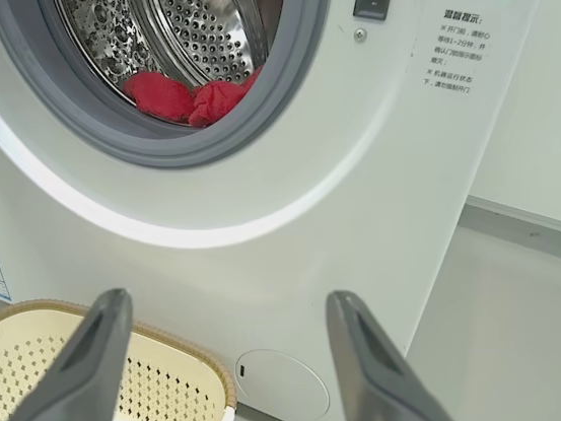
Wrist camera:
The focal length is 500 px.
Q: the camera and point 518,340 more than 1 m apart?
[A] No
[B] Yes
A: A
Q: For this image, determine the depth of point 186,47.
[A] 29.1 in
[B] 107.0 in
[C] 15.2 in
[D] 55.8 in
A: A
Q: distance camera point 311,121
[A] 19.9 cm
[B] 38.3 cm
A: B
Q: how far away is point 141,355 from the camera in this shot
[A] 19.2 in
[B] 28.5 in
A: A
